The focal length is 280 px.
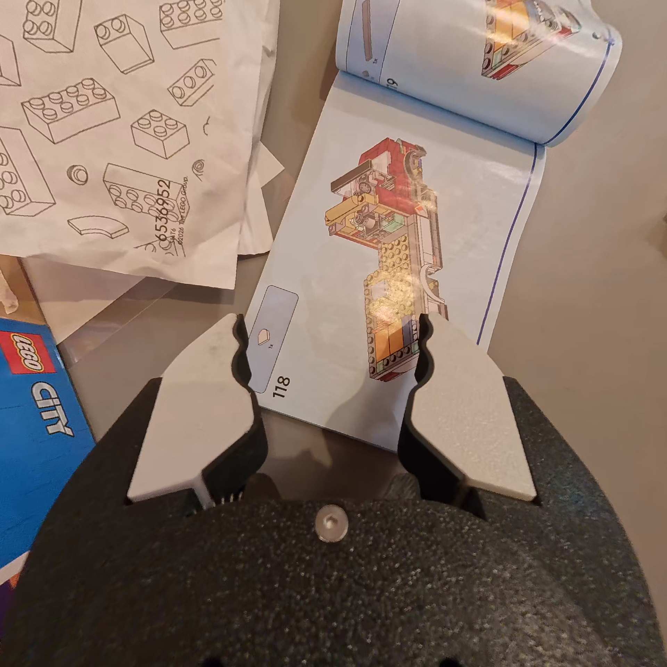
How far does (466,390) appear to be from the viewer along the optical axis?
8.2 centimetres

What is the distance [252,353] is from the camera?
14.5cm

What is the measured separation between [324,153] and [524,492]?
0.170 meters

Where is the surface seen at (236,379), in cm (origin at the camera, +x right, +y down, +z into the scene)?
(-3.0, 1.4, 8.7)

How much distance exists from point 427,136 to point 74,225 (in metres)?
0.176

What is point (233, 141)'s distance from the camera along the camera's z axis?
0.120 meters

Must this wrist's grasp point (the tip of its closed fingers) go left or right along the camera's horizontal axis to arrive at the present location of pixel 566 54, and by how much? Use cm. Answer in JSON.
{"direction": "right", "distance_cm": 10.6}

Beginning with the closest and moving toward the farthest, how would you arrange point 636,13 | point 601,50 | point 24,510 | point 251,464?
point 251,464 → point 24,510 → point 601,50 → point 636,13

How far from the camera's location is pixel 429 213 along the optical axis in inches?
6.12

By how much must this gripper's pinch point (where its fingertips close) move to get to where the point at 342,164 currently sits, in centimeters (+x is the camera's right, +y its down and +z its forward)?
(0.5, -8.4, 1.1)

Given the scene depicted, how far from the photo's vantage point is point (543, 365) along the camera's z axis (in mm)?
156

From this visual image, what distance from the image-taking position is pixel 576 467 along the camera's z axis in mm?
62

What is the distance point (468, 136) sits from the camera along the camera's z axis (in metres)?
0.158

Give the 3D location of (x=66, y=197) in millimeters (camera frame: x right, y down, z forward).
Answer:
(-104, -53, 109)

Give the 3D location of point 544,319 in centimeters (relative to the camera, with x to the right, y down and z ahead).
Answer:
(11.9, -0.8, 15.8)

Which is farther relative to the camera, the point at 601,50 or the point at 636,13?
the point at 636,13

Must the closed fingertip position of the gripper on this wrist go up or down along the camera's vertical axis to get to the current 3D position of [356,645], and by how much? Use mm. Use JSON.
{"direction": "down", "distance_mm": 52}

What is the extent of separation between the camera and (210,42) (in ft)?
0.378

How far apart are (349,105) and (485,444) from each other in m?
0.179

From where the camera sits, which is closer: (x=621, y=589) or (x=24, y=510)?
(x=621, y=589)

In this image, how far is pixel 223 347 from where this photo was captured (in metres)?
0.100

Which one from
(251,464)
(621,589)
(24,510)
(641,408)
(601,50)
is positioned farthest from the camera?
(641,408)

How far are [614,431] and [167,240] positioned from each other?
0.248 metres

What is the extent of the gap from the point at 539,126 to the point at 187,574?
21.9 cm

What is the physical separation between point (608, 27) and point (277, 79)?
6.50 inches

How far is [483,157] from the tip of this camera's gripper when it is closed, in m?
0.124

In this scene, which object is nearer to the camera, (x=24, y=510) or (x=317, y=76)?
(x=24, y=510)
